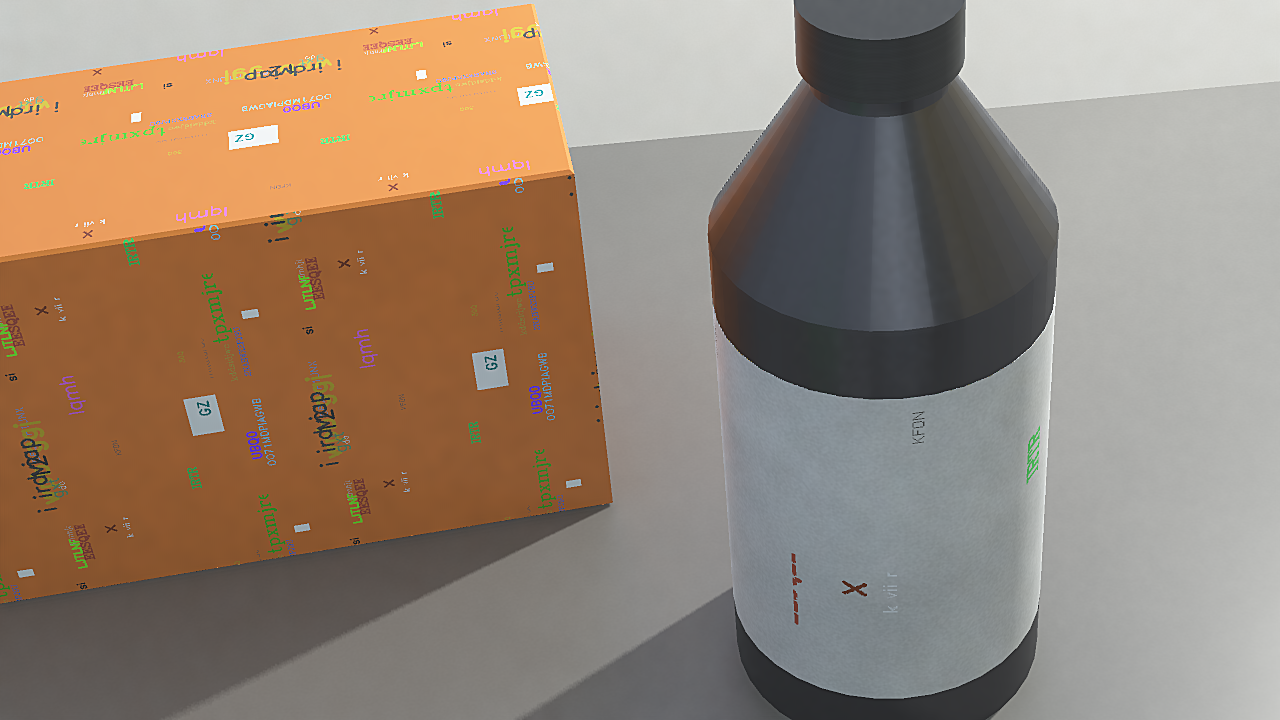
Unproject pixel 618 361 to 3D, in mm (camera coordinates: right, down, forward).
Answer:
(-5, 0, 573)

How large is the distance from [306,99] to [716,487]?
5.23 inches

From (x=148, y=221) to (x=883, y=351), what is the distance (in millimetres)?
163

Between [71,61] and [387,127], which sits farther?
[71,61]

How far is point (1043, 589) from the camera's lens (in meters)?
0.501

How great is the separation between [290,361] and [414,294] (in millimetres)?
32

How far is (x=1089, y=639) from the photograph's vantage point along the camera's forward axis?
0.488 m

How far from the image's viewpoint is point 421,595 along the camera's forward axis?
0.514 metres

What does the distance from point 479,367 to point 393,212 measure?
0.047 m

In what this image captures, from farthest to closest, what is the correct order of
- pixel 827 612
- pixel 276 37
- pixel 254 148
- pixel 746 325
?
pixel 276 37
pixel 254 148
pixel 827 612
pixel 746 325

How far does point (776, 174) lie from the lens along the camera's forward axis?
405 mm

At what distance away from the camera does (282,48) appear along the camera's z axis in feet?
1.697

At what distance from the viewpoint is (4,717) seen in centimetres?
49.5

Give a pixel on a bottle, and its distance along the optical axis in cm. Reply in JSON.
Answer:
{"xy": [884, 378], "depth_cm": 40.5}

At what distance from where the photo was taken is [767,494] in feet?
1.437

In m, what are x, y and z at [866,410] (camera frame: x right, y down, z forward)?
(0.041, 0.009, 0.410)

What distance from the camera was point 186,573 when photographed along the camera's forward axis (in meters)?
0.526

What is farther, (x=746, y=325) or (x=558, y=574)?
(x=558, y=574)
